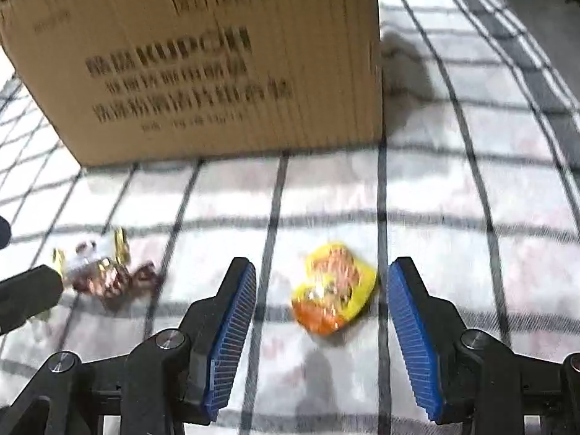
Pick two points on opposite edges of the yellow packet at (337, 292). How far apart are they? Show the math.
Physical size ~ 3.2 cm
Edge pixels: (303, 278), (368, 306)
Apparent size = sqrt((368 - 303)**2 + (306 - 278)**2) = 71 px
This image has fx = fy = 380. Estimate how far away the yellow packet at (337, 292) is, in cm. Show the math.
Distance from the camera = focal length * physical size / apparent size = 380 * 3.2 / 71 = 17.1 cm
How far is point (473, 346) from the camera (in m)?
0.074
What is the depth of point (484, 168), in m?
0.215
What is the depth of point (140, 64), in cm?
18.9
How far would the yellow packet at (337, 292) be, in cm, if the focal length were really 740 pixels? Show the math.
Distance from the camera = focal length * physical size / apparent size = 740 * 3.2 / 71 = 33.4 cm
